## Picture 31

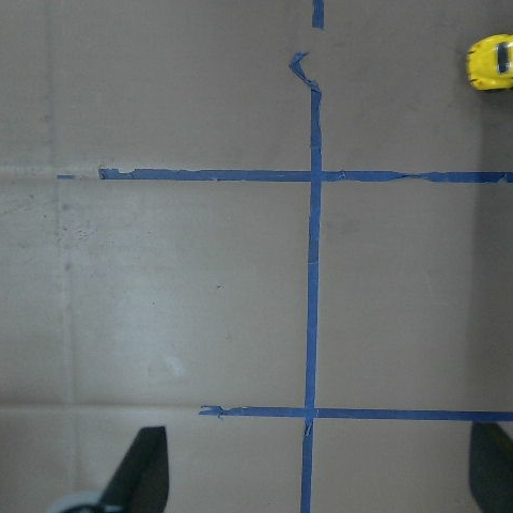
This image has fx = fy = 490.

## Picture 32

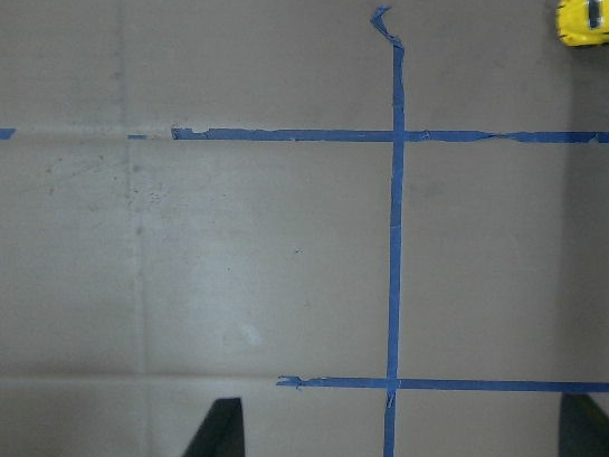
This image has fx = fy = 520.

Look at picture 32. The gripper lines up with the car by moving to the right.
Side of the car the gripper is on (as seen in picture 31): left
